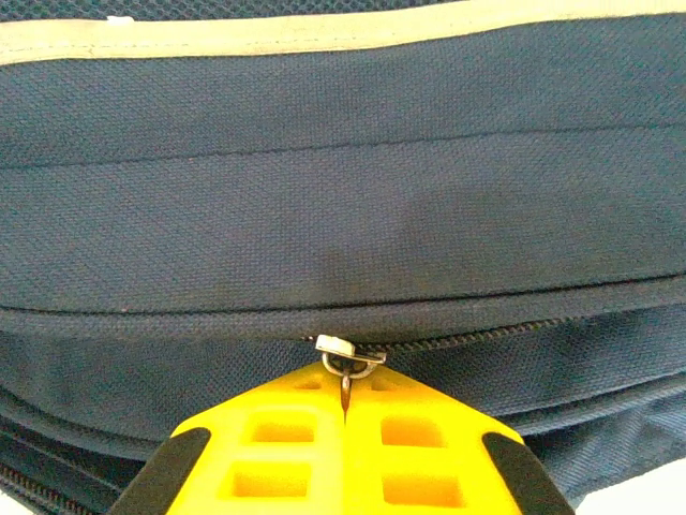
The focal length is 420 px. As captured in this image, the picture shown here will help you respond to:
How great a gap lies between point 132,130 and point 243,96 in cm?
2.5

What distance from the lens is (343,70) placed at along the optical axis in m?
0.083

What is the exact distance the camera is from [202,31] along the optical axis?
0.086m

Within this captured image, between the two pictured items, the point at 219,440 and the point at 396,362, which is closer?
the point at 219,440

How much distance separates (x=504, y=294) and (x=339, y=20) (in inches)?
2.42

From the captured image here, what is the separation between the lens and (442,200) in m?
0.077

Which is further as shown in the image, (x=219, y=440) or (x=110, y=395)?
(x=110, y=395)

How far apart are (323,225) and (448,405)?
0.038m

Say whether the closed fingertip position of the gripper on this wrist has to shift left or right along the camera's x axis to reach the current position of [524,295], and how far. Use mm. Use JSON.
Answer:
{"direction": "right", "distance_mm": 30}

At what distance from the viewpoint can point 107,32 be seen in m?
0.085

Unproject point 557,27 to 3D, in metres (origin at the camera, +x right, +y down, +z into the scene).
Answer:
(0.044, -0.046, 0.084)

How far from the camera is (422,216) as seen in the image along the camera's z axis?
3.01 inches

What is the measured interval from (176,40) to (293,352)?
2.73 inches

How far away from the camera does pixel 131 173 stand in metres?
0.084

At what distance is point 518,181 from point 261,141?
0.051 meters

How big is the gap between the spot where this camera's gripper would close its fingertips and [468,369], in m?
0.028

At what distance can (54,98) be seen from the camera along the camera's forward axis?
84mm

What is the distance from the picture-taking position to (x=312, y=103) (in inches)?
3.32

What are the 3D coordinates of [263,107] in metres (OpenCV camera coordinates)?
(-0.016, -0.030, 0.085)

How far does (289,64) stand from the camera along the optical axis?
0.277ft

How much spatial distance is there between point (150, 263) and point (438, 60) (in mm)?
68

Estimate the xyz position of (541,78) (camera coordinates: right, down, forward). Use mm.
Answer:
(40, -35, 82)

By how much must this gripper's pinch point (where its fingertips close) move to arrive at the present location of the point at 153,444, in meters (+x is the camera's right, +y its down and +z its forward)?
(-0.044, 0.014, 0.001)
